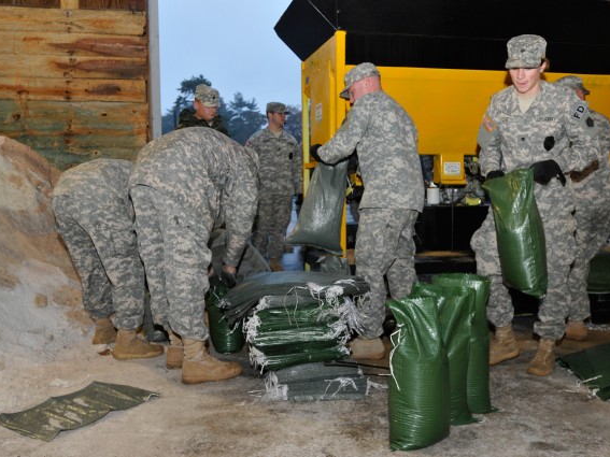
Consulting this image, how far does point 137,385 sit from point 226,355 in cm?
74

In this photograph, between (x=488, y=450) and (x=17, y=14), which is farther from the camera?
(x=17, y=14)

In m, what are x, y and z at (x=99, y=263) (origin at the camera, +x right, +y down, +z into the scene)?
(-1.34, 0.23, 4.05)

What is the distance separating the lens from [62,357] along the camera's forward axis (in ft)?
12.6

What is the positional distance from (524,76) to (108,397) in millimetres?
2776

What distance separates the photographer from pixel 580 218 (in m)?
4.29

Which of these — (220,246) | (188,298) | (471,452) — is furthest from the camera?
(220,246)

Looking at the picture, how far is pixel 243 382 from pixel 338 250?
113 centimetres

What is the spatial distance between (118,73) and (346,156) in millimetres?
3042

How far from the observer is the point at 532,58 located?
3360 mm

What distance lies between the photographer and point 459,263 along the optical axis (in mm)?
4665

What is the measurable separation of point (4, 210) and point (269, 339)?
2.87m

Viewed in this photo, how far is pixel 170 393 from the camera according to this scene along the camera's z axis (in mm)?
3261

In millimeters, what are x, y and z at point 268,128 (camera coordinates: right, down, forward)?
(-415, -1136, 7066)

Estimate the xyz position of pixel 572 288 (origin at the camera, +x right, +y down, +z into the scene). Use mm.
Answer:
(1823, 410, 4240)

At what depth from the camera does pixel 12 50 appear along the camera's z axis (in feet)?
18.7

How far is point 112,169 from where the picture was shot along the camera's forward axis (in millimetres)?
3931

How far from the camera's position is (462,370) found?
2708mm

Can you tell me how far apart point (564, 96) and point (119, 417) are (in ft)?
9.30

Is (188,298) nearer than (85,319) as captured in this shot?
Yes

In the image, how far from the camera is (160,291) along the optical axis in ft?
11.9

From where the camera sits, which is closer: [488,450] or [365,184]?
[488,450]

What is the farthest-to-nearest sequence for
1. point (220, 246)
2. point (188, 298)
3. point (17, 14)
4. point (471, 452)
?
point (17, 14) → point (220, 246) → point (188, 298) → point (471, 452)
